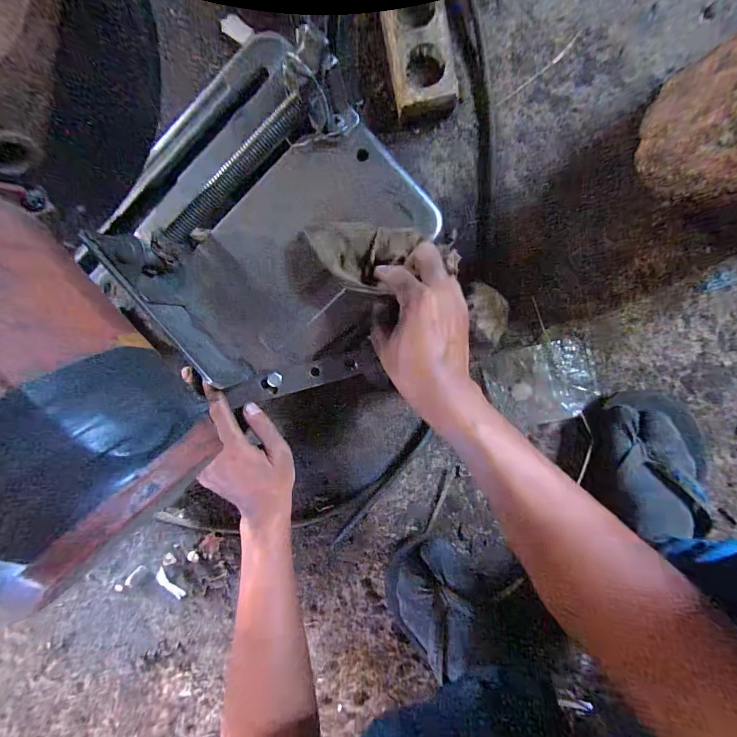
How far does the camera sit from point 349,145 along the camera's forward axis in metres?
0.344

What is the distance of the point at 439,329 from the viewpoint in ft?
0.939

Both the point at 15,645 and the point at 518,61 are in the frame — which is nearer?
the point at 518,61

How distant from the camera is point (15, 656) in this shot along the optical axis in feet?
1.618

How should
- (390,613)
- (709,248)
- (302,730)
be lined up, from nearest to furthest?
1. (302,730)
2. (709,248)
3. (390,613)

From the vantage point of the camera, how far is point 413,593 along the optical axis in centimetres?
42.5

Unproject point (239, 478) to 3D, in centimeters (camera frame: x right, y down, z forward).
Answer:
(-12.8, 10.9, 36.7)

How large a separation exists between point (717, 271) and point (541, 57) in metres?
0.292

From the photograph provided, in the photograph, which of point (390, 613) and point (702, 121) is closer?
point (702, 121)

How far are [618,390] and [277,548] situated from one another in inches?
15.85

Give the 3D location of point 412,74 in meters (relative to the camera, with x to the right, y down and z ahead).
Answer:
(0.043, -0.285, 0.359)

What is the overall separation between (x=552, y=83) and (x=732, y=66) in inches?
5.81

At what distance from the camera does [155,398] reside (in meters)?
0.143

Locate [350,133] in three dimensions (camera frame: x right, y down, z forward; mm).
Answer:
(-17, -216, 340)

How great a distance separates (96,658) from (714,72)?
0.922 m

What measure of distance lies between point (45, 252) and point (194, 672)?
0.566m

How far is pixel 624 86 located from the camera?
38.2 cm

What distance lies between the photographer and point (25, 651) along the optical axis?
1.611 ft

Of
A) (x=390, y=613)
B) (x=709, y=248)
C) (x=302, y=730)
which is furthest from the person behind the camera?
(x=390, y=613)

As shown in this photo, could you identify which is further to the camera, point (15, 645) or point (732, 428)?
point (15, 645)

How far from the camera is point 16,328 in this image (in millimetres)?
124

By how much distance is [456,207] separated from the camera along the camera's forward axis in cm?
40.4

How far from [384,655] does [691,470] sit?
0.411m
